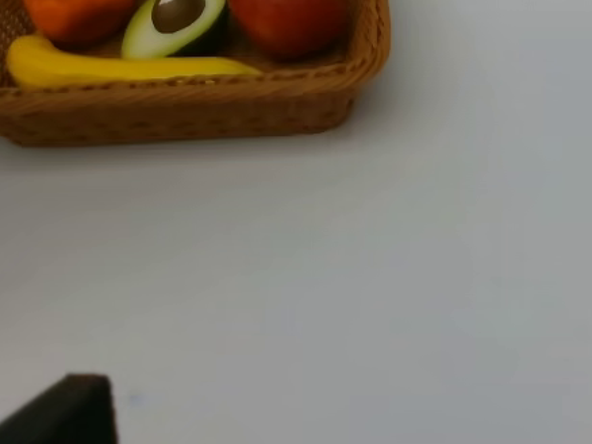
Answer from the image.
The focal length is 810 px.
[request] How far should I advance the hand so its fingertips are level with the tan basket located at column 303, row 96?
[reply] ~37.6cm.
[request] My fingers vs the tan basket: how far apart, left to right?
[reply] 5.3cm to the left.
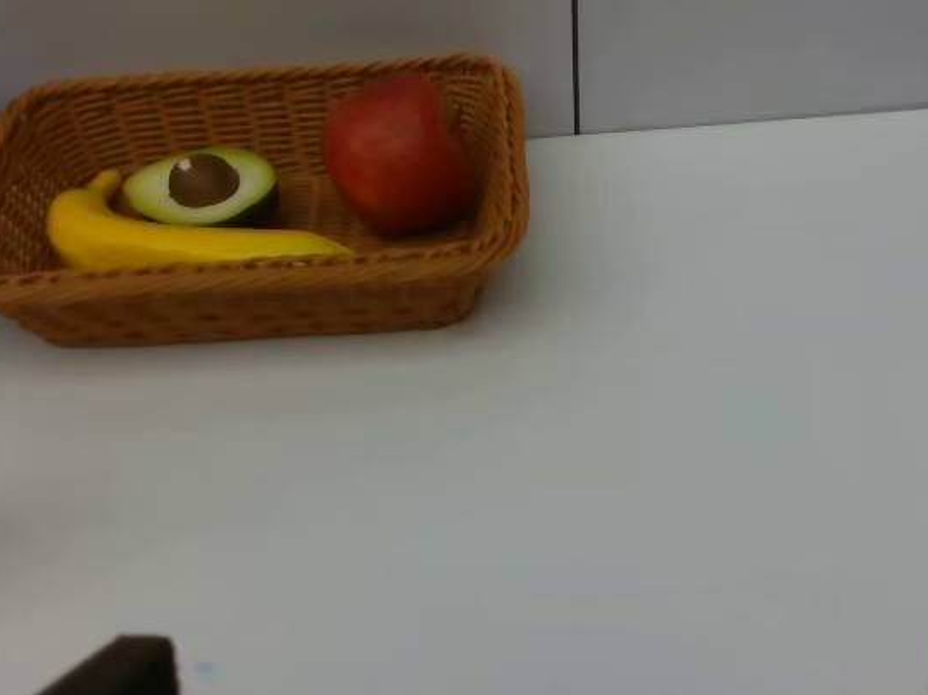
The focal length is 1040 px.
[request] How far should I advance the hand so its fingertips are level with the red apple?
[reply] ~44.2cm.
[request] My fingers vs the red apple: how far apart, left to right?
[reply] 7.0cm to the left.
